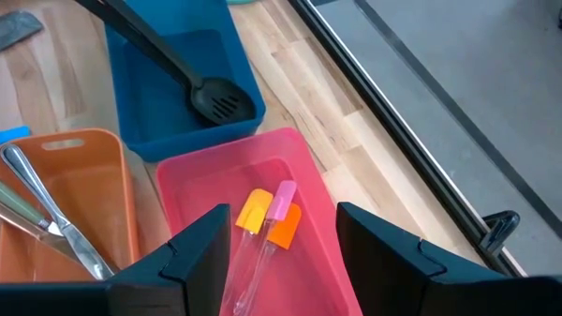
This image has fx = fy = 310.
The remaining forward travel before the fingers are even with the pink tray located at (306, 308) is 7.5 inches.
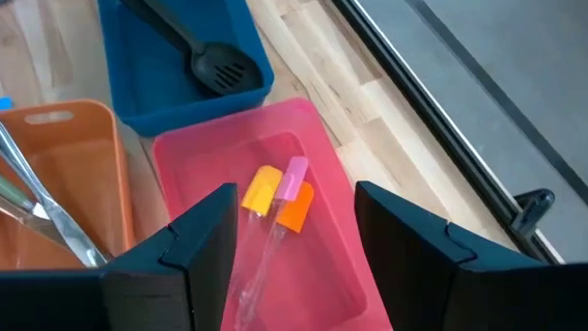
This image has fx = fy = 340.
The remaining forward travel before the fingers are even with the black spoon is 13.7 inches.
